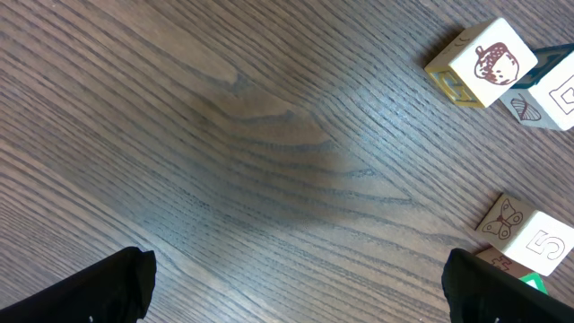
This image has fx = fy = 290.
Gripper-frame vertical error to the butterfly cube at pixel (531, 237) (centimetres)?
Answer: down: 3.5
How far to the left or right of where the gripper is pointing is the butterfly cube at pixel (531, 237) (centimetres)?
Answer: right: 13.4
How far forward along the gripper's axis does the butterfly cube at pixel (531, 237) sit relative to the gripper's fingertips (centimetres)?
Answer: 5.4
